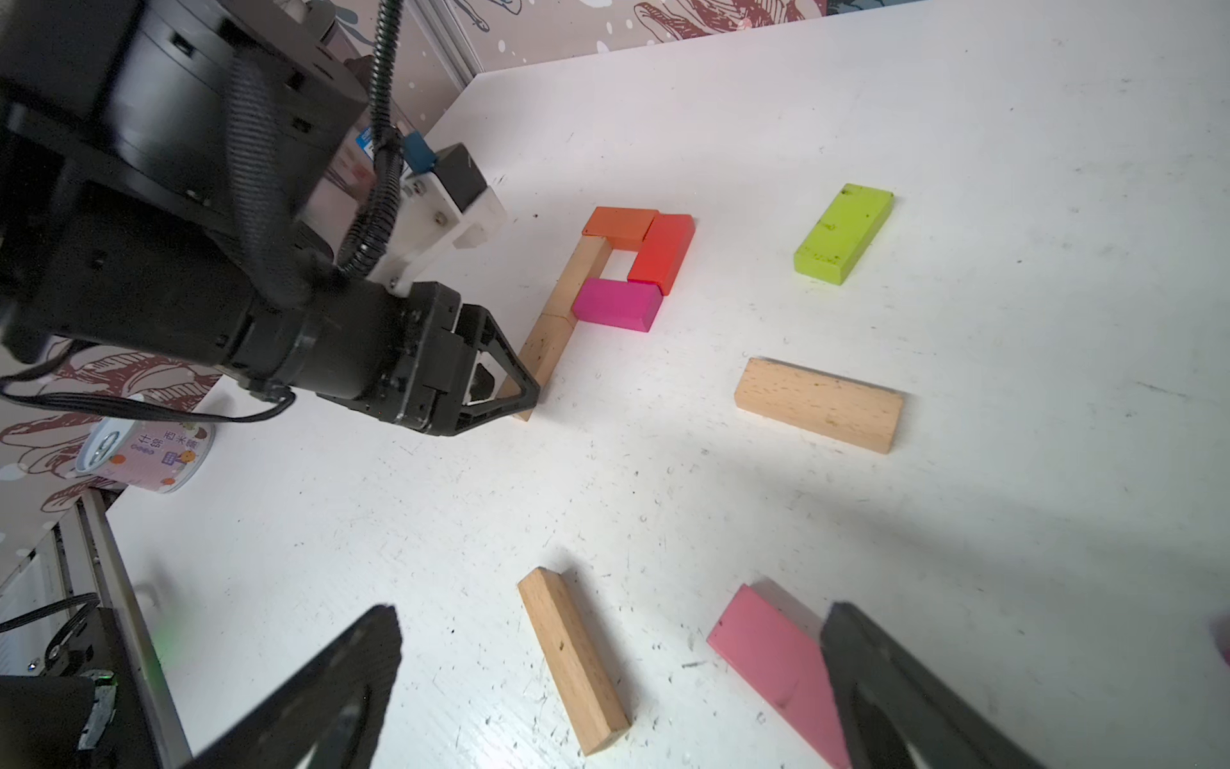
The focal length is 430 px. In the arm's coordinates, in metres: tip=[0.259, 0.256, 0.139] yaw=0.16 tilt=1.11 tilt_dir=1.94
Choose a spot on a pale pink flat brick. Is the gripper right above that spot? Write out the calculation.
Pale pink flat brick: at (766, 653)
Where the gripper would land: (723, 666)
Offset right in the picture ≈ 0.020 m
Offset up in the picture ≈ 0.003 m
Picture right, in the arm's axes = (cos(yaw), sin(yaw)) = (cos(0.16), sin(0.16)) = (0.987, 0.159)
Picture up, in the arm's axes = (-sin(yaw), cos(yaw)) = (-0.159, 0.987)
Move = offset right · picture right + offset up · picture up = 0.020 · (0.987, 0.159) + 0.003 · (-0.159, 0.987) = (0.019, 0.006) m
Target = tip + move = (0.259, 0.256) + (0.019, 0.006) = (0.278, 0.262) m
Length of the move = √(0.019² + 0.006²) = 0.01992 m
Lined up (within 0.02 m)? 0.01992 < 0.02, so yes
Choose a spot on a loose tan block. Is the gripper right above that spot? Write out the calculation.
Loose tan block: at (571, 659)
Where the gripper would land: (723, 666)
Offset right in the picture ≈ -0.064 m
Offset up in the picture ≈ 0.001 m
Picture right, in the arm's axes = (cos(yaw), sin(yaw)) = (cos(0.16), sin(0.16)) = (0.987, 0.159)
Picture up, in the arm's axes = (-sin(yaw), cos(yaw)) = (-0.159, 0.987)
Move = offset right · picture right + offset up · picture up = -0.064 · (0.987, 0.159) + 0.001 · (-0.159, 0.987) = (-0.063, -0.009) m
Target = tip + move = (0.259, 0.256) + (-0.063, -0.009) = (0.196, 0.247) m
Length of the move = √((-0.063)² + (-0.009)²) = 0.064 m
Lined up (within 0.02 m)? 0.064 ≥ 0.02, so no
